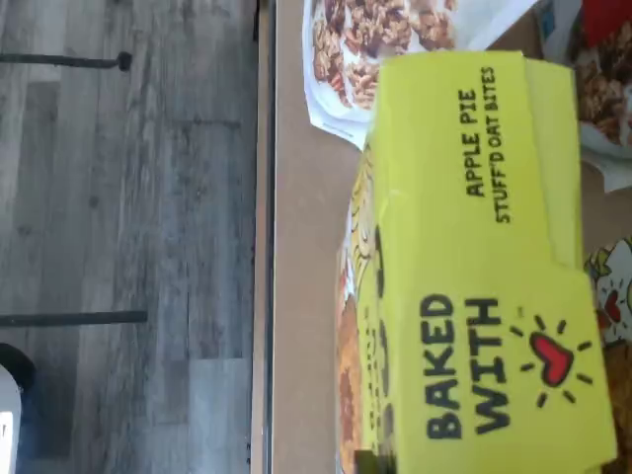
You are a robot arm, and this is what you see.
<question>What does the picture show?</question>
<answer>A yellow food box is seen up close above a brown surface with other food packages, next to a grey plank floor.</answer>
<question>The grey plank floor seen at (129, 238) from pixel (157, 296), distance?</question>
<answer>11 centimeters</answer>
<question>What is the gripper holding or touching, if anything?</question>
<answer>Apparently the yellow box</answer>
<question>What distance is pixel (314, 287) from the camera at?</question>
<answer>28 centimeters</answer>
<question>What's the distance from my viewpoint to the grey plank floor seen at (129, 238)?</question>
<answer>101 centimeters</answer>
<question>Quick one: depth of pixel (41, 45)?</question>
<answer>108 centimeters</answer>
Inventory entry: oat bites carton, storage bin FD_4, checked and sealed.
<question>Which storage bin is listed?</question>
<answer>The listed storage bin is FD_4.</answer>
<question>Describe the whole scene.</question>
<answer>A bright yellow box with black lettering and a red heart is in the foreground, over a brown surface. Other food packages lie around it on the right. On the left is a grey wood-look floor with dark thin bars and part of a white object at the edge.</answer>
